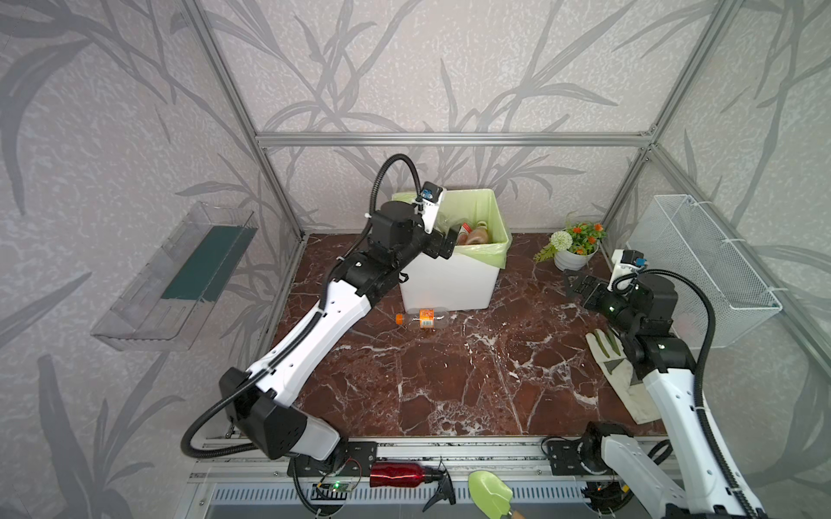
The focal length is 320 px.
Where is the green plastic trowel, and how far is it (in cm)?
(483, 485), 71.5 cm
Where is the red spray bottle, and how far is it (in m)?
(382, 474), 0.689 m
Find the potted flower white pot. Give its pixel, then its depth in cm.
(563, 246), 100.2 cm
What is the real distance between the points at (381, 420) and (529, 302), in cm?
57.3
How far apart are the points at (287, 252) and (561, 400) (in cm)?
105.7
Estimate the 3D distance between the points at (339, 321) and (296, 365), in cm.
8.0
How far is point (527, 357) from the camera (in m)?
0.92
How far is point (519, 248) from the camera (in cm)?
120.1
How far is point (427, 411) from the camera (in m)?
0.83
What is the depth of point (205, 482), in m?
0.72
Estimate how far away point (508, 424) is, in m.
0.81
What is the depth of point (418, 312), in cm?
96.0
